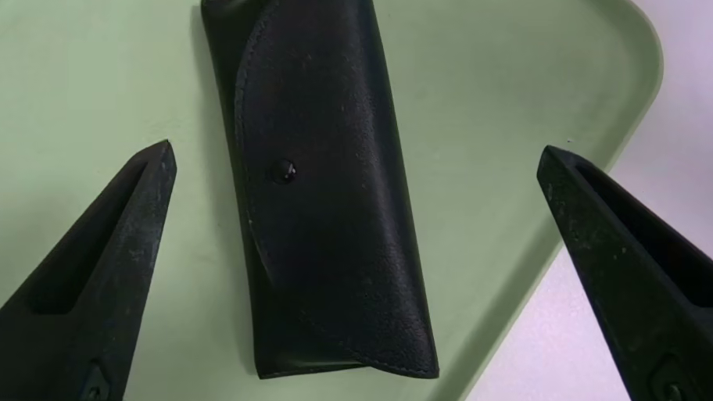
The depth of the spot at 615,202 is 102 mm.
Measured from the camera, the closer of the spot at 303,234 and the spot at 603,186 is the spot at 603,186.
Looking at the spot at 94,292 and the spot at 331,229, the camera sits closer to the spot at 94,292.
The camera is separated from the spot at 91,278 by 76 mm.
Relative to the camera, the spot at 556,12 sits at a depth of 260 mm.
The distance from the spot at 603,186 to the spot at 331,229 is 103 mm.
